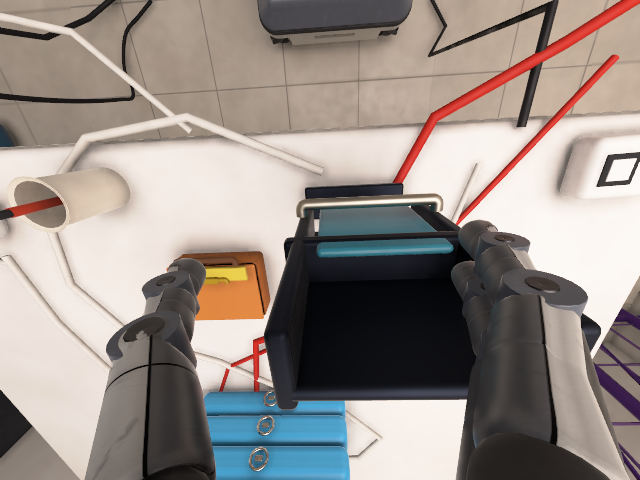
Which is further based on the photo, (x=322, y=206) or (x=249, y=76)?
(x=249, y=76)

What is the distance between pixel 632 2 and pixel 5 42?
1.856m

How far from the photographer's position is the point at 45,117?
1.080 meters

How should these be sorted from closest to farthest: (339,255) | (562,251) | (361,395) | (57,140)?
(361,395), (339,255), (562,251), (57,140)

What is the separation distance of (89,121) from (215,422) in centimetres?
135.0

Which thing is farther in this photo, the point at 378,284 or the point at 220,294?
the point at 220,294

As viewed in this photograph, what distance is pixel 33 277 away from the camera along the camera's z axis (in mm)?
497

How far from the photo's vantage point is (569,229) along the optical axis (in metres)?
0.427

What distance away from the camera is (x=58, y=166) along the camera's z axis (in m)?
0.404

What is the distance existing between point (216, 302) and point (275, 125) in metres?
0.885

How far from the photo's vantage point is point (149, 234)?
451 millimetres

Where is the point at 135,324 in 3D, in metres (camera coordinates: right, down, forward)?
(-0.059, 0.027, 0.077)

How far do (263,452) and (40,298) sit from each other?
571mm

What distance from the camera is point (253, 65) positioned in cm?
98.2

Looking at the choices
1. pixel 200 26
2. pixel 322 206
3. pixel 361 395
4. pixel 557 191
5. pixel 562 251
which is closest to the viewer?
pixel 361 395

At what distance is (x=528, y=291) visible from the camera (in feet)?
0.207

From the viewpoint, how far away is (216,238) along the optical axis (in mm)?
451

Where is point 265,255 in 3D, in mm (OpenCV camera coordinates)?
(-105, 30, 463)

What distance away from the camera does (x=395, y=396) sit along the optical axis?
120 mm

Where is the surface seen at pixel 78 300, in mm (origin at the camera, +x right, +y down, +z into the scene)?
(-521, 131, 519)

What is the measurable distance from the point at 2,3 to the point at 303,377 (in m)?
1.746

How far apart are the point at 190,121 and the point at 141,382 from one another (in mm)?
402

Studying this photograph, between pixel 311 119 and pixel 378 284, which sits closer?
pixel 378 284
